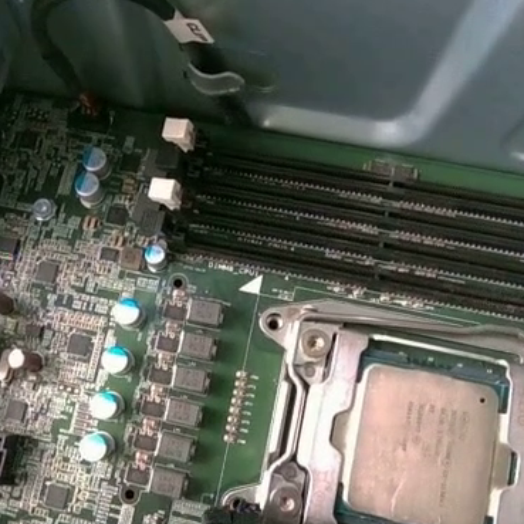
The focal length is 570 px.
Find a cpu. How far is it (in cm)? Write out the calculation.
Position in the image: (426, 446)
Edges: (351, 438), (493, 461)
Size in the image = sqrt((493 - 351)^2 + (461 - 438)^2) = 144 px
True size: about 3.9 cm
Distance from the camera = focal length * true size / size in the image = 570 * 3.9 / 144 = 15.4 cm
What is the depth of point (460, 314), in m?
0.170
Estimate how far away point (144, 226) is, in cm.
16.7
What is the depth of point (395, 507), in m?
0.155
